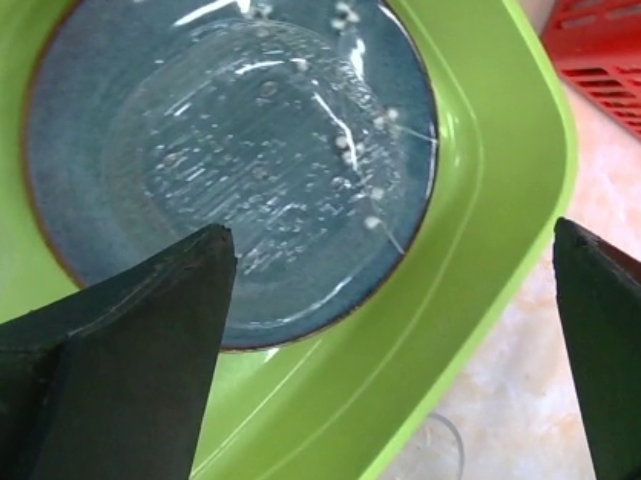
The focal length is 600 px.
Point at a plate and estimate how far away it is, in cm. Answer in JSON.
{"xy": [230, 82], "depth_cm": 30.4}
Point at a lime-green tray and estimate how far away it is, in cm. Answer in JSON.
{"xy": [305, 419], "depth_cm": 33.0}
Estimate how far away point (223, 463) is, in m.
0.321
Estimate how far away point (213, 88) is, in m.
0.298
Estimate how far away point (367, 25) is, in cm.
33.3
